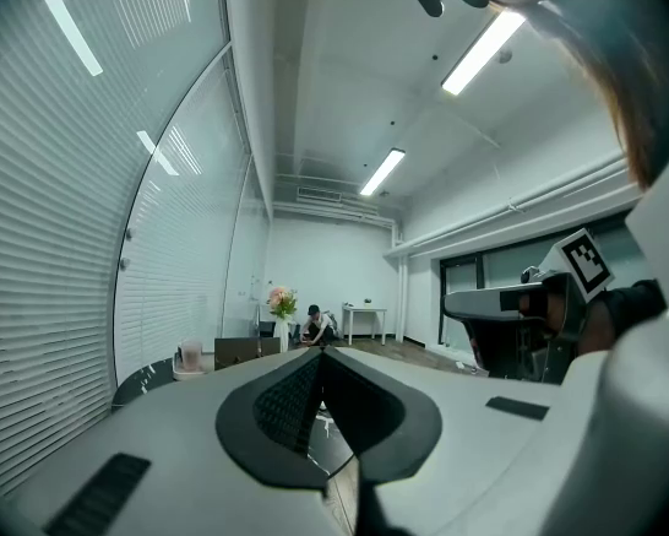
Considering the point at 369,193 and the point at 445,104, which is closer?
the point at 445,104

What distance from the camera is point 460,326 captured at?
118.01 inches

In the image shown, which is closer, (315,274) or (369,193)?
(369,193)

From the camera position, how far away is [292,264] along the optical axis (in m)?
3.73

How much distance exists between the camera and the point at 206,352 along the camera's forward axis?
2.339 ft

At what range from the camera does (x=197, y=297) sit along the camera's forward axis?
0.95 m

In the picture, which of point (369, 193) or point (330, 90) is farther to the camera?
point (369, 193)

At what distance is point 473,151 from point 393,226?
2197mm

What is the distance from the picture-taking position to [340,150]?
9.072 ft

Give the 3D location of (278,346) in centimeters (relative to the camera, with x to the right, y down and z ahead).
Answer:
(-21.5, 31.1, 67.9)

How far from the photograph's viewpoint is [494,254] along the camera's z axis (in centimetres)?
250.6

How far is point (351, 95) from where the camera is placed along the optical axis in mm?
1772

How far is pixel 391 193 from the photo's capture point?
3.86 meters

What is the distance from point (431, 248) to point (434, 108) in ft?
7.64

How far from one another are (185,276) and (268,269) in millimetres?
2873

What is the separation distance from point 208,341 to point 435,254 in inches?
144.10

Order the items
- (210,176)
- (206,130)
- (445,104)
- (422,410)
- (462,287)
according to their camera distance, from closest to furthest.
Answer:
1. (422,410)
2. (206,130)
3. (210,176)
4. (445,104)
5. (462,287)

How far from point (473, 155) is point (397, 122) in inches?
55.92

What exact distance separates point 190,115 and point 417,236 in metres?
3.96

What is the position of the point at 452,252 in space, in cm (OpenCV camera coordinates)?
(207.5, -26.3, 296.5)

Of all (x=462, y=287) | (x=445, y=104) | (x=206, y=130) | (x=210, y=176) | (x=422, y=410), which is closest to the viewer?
(x=422, y=410)

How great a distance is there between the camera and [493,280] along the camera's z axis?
98.39 inches

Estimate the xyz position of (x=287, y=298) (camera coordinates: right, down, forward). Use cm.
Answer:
(-21.4, 14.1, 82.1)
